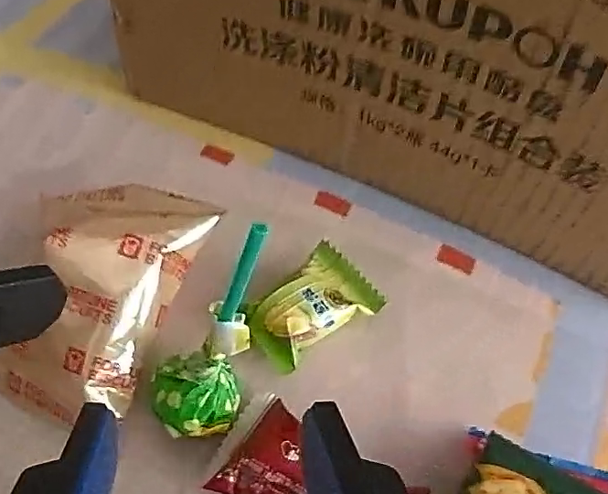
How much distance separates the camera from the spot at pixel (445, 249)?
A) 0.202 m
B) 0.097 m
A

Can you tell if the spot at pixel (444, 193) is closer to the camera than the spot at pixel (184, 123)?
A) Yes
B) No
A

Range to the spot at pixel (462, 67)?
A) 0.079 m
B) 0.152 m
C) 0.041 m
D) 0.291 m
B

